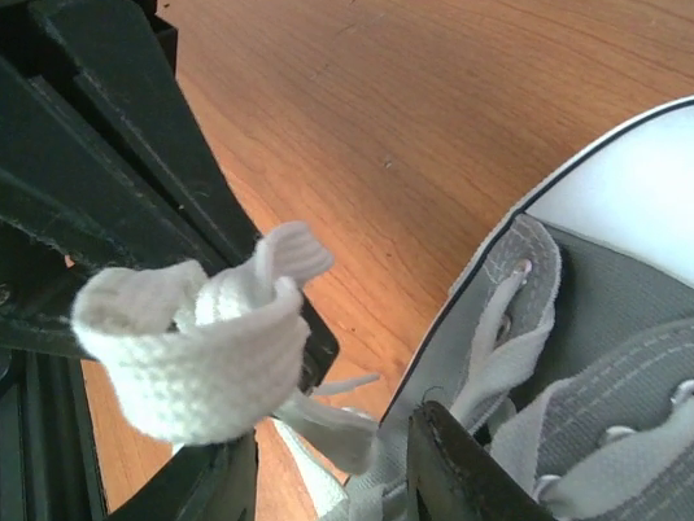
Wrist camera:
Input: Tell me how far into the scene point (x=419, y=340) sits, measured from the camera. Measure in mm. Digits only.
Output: 186
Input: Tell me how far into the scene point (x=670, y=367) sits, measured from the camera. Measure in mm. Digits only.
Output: 100
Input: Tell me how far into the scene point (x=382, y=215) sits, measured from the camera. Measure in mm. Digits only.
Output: 220
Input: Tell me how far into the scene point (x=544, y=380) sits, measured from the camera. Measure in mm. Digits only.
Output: 117
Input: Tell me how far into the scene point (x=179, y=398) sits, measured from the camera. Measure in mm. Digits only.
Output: 61
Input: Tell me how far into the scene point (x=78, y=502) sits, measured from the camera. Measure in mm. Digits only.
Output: 250
